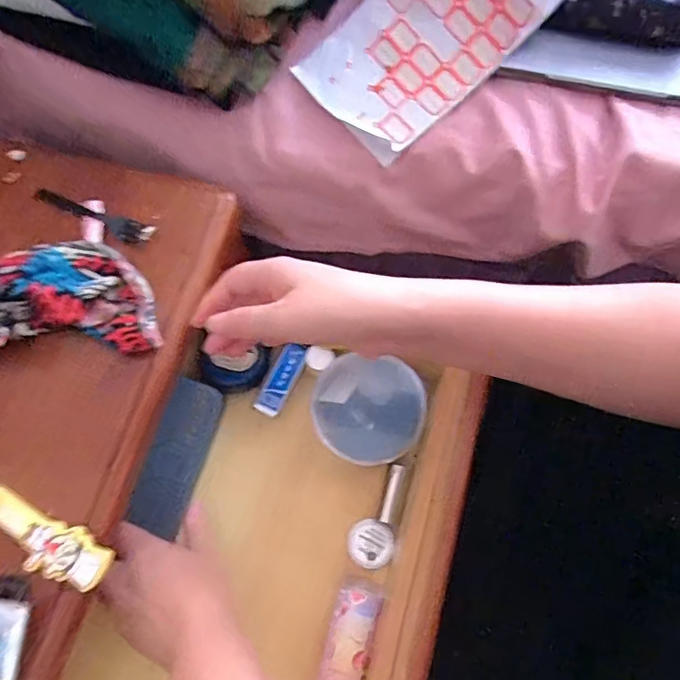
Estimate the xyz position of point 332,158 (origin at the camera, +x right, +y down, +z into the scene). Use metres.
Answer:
(-0.006, -0.156, 0.437)

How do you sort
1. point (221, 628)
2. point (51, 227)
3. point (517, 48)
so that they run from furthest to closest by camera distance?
point (517, 48)
point (51, 227)
point (221, 628)

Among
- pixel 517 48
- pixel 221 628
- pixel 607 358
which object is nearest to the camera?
pixel 607 358

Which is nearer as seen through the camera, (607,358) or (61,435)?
(607,358)

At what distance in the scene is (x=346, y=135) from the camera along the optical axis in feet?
1.404

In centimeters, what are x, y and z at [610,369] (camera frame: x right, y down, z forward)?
(15.4, 1.7, 28.9)

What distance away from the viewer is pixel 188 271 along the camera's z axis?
15.05 inches

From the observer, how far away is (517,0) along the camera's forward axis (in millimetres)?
402

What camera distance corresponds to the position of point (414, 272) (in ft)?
1.780

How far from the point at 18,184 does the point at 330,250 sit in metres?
0.273

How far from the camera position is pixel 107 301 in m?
0.358

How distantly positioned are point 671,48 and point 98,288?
502mm

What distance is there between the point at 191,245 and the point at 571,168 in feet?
1.031

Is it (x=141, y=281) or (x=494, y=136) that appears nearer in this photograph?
(x=141, y=281)

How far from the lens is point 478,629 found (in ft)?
1.132

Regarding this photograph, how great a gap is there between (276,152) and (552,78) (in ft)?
0.792

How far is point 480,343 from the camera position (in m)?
0.295

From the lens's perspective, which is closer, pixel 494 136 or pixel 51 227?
pixel 51 227

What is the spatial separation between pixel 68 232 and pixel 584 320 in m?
0.360

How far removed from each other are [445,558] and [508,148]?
33.1cm

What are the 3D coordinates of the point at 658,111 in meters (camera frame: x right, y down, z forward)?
(0.259, -0.186, 0.412)

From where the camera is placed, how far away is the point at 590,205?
1.379 ft

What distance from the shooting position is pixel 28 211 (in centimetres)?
39.4
